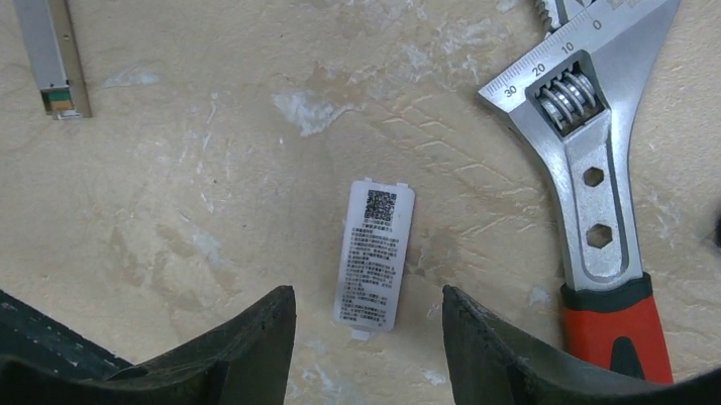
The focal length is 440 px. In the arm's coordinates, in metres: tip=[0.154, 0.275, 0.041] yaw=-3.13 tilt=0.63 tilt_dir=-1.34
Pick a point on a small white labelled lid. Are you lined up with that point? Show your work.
Small white labelled lid: at (377, 256)
Spot straight below the gripper: (378, 276)
Error right in the image ≈ 0.000 m
Error up in the image ≈ 0.008 m
Image right, in the arm's axes = (cos(yaw), sin(yaw)) = (cos(-3.13), sin(-3.13)) = (-1.000, -0.012)
Image up, in the arm's axes = (-sin(yaw), cos(yaw)) = (0.012, -1.000)
Move = error right × image right + error up × image up = 0.000 × (-1.000, -0.012) + 0.008 × (0.012, -1.000) = (0.000, -0.008) m
Goal = tip + move = (0.154, 0.275) + (0.000, -0.008) = (0.154, 0.267) m
Distance to move = √(0.000² + (-0.008)²) = 0.008 m
Lined up (within 0.02 m)? 0.008 < 0.02, so yes
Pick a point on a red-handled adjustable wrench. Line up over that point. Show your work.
Red-handled adjustable wrench: at (594, 175)
Spot straight below the gripper: (378, 276)
Error right in the image ≈ 0.074 m
Error up in the image ≈ 0.041 m
Image right, in the arm's axes = (cos(yaw), sin(yaw)) = (cos(-3.13), sin(-3.13)) = (-1.000, -0.012)
Image up, in the arm's axes = (-sin(yaw), cos(yaw)) = (0.012, -1.000)
Move = error right × image right + error up × image up = 0.074 × (-1.000, -0.012) + 0.041 × (0.012, -1.000) = (-0.074, -0.042) m
Goal = tip + move = (0.154, 0.275) + (-0.074, -0.042) = (0.080, 0.233) m
Distance to move = √((-0.074)² + (-0.042)²) = 0.085 m
Lined up before the move (within 0.02 m)? 0.085 ≥ 0.02, so no
